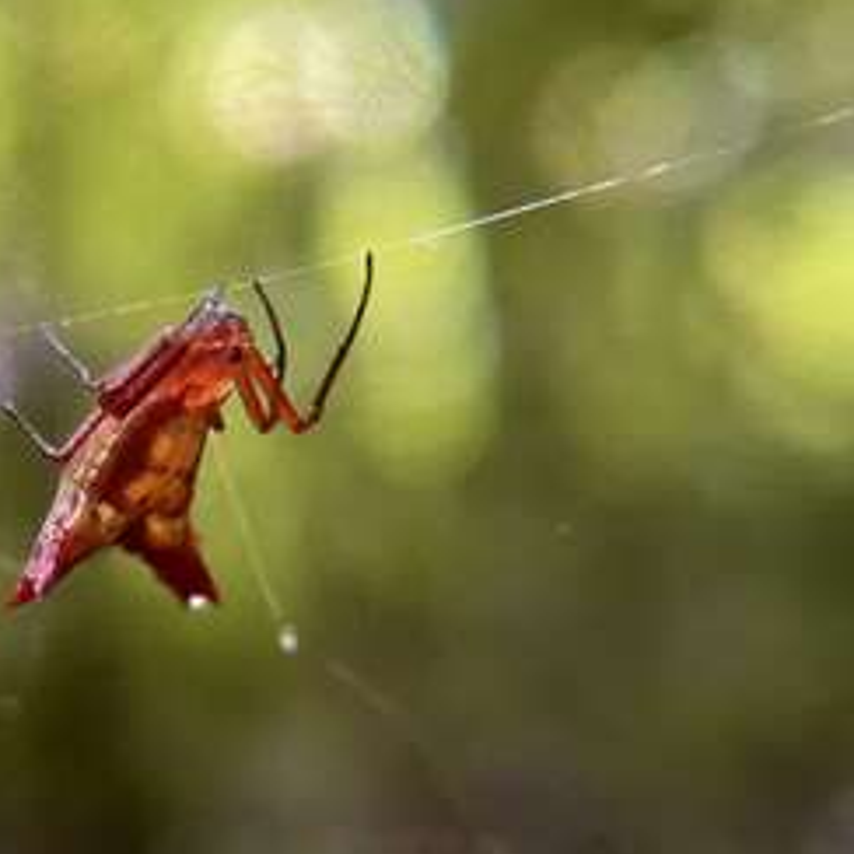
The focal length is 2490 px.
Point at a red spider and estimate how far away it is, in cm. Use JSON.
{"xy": [159, 442], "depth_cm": 6.0}
